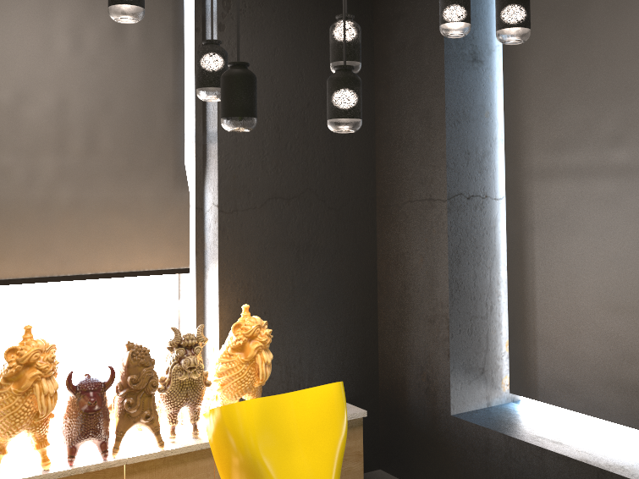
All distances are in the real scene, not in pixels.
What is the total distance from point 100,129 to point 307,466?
2.11 meters

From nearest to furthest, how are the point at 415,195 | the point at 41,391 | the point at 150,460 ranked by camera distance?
the point at 41,391, the point at 150,460, the point at 415,195

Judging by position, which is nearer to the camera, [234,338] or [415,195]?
[234,338]

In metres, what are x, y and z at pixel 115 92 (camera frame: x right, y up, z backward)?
(-1.14, 0.82, -4.13)

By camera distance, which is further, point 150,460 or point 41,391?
point 150,460

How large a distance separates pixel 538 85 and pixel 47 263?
9.40ft

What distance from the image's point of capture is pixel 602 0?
3785mm

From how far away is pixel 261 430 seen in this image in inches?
126

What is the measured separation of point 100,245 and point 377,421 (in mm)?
2074

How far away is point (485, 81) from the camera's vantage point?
438 centimetres

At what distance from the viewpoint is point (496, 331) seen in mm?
4485

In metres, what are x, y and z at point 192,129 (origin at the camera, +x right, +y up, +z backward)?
(-0.75, 0.65, -4.42)

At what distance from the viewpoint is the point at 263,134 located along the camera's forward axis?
4.38 meters

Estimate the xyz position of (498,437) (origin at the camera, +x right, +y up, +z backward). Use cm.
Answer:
(93, -103, -400)

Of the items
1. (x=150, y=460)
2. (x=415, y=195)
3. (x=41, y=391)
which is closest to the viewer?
(x=41, y=391)

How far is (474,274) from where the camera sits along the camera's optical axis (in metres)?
4.38

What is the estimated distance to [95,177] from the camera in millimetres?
4095

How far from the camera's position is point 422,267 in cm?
446

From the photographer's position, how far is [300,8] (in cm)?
448

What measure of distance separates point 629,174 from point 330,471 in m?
2.04

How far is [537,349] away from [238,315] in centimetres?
171

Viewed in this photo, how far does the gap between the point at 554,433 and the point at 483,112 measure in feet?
5.95

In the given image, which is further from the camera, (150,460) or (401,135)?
(401,135)
